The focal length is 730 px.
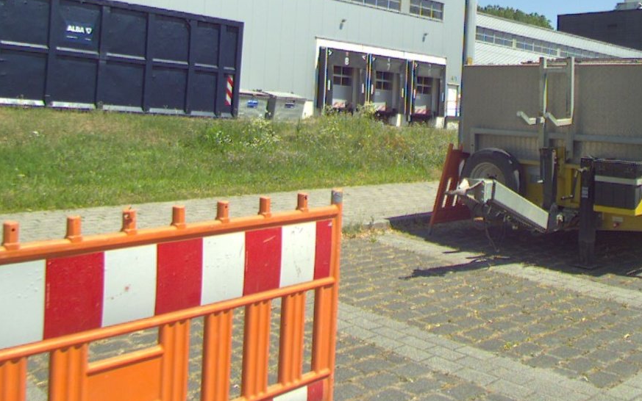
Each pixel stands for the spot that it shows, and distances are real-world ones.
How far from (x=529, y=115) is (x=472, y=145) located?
3.74 feet

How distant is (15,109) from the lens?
13.2 m

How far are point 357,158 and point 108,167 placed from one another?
453 cm

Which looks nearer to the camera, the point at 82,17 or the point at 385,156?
the point at 385,156

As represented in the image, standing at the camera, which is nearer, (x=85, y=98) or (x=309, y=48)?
(x=85, y=98)

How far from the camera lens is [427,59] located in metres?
47.1

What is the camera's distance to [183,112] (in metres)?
16.6

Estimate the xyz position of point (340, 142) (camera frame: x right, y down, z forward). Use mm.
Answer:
(392, -1160, 14847)

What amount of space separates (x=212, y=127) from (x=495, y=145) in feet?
21.8

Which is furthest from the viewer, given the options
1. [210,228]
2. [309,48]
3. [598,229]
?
[309,48]

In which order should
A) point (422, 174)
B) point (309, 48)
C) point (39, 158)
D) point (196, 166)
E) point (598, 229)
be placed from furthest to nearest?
point (309, 48) > point (422, 174) > point (196, 166) > point (39, 158) > point (598, 229)

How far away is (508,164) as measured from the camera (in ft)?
25.1

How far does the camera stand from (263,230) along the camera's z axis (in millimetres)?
7667

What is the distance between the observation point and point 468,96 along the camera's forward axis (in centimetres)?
831

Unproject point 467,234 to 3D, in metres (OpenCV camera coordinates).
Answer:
(1.69, 0.37, 8.46)

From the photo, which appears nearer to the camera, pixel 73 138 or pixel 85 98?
pixel 73 138

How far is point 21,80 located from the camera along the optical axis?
14.3m

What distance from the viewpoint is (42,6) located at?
1429cm

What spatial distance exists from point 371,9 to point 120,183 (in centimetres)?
3618

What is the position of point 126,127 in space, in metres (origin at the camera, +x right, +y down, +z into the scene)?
(-3.59, -1.32, 13.58)

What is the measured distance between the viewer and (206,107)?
1703 centimetres

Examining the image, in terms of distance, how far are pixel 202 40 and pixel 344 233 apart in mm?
9875

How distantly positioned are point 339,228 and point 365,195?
7.83ft
